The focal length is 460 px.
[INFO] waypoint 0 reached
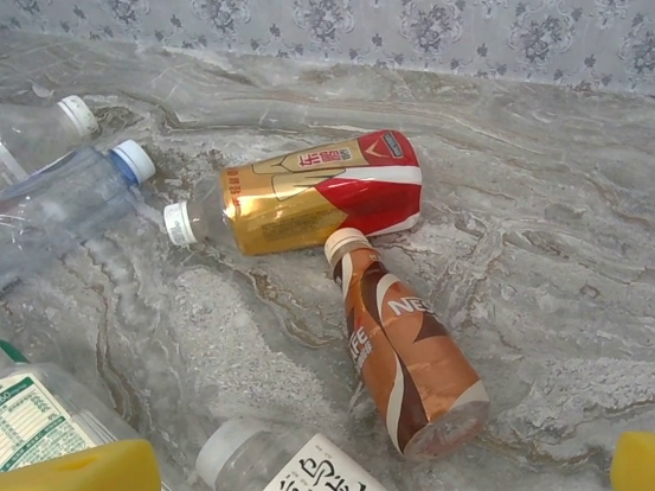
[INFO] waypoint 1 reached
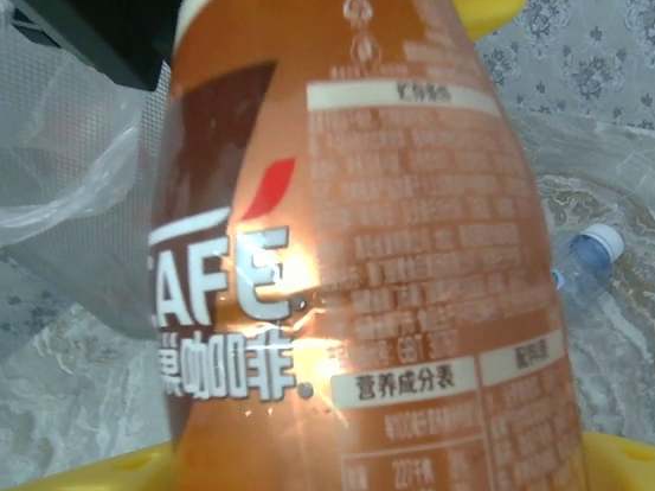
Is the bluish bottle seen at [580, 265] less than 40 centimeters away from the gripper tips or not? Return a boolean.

true

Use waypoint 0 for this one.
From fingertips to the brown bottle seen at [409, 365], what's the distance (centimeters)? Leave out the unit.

15.1

